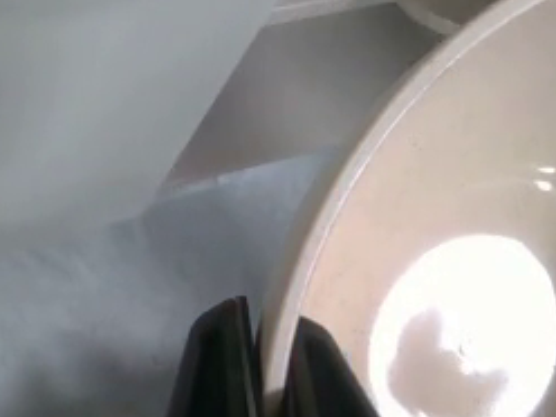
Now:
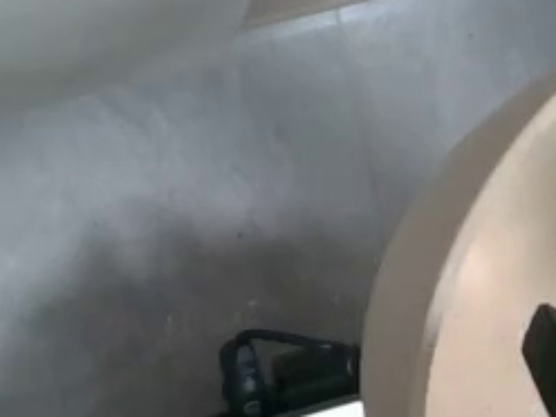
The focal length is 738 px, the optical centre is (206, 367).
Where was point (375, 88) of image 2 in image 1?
[252, 235]
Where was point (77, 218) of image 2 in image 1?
[13, 352]
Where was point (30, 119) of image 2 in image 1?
out of view
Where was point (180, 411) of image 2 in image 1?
out of view
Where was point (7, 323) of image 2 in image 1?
out of view
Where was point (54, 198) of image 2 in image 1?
out of view
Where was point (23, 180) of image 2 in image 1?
out of view
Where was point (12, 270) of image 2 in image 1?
out of view
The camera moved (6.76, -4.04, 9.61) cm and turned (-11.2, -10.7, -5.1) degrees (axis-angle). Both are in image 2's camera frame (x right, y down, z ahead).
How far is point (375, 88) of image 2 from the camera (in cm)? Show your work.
Same point in image 1: (252, 235)
Lens distortion: small
Corrected for the turn = (252, 235) rotated by (11.2, 10.7, 5.1) degrees = (420, 83)
Disparity in x = 420 - 375 = 45 px
Pixels from centre = 420 - 206 = 214 px
Depth = (focal length * move right - pixels from centre * move ahead) / disparity = (738 * 6.76 - 214 * 9.61) / 45 = (4988.88 - 2056.54) / 45 = 2932.34 / 45 = 65.2 cm
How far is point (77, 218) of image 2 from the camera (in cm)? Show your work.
Same point in image 1: (13, 352)
Lens distortion: small
Corrected for the turn = (13, 352) rotated by (11.2, 10.7, 5.1) degrees = (161, 197)
Disparity in x = 161 - 77 = 84 px
Pixels from centre = 161 - 206 = -45 px
Depth = (focal length * move right - pixels from centre * move ahead) / disparity = (738 * 6.76 - (-45) * 9.61) / 84 = (4988.88 - (-432.45)) / 84 = 5421.33 / 84 = 64.5 cm
